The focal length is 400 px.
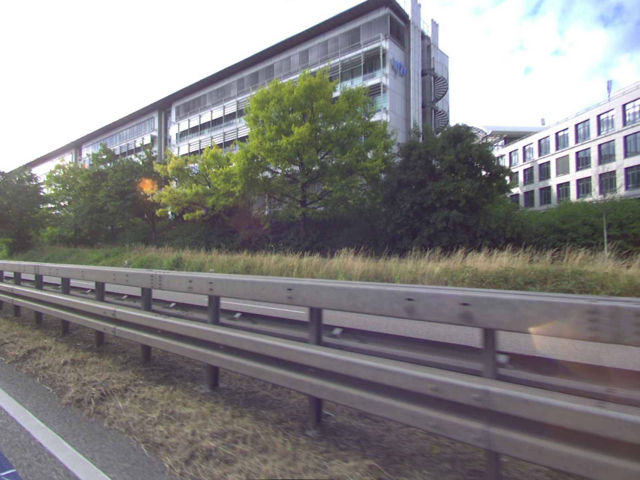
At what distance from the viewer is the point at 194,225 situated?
36668mm

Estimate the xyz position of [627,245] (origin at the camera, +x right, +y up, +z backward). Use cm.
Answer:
(1507, -27, -2080)

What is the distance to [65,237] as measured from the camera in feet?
181

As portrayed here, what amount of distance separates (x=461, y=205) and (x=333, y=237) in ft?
28.9

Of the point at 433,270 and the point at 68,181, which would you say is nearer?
the point at 433,270

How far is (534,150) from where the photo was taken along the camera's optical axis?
197 feet

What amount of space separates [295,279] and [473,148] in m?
11.8

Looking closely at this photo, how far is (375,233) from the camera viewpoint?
1075 inches

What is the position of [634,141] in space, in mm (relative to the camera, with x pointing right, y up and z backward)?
(34566, 10624, -46604)

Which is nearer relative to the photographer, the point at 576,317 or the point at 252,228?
the point at 576,317

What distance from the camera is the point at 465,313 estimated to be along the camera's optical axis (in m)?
10.7

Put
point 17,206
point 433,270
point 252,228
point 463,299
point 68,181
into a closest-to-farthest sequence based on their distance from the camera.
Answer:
point 463,299 < point 433,270 < point 252,228 < point 17,206 < point 68,181

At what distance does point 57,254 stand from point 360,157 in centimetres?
3401

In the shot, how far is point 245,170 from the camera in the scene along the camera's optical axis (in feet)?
84.0

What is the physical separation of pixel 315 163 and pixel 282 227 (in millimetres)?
7355

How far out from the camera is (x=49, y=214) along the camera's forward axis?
185ft

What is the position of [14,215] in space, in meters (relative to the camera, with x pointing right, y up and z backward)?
(-38.32, 2.97, -47.53)

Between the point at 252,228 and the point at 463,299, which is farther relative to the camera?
the point at 252,228

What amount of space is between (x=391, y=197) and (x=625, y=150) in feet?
121

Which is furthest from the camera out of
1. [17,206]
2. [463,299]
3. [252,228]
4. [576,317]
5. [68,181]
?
[68,181]

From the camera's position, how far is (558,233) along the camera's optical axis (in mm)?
22901

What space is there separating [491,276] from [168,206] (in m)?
28.7

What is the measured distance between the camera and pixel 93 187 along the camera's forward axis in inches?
1773
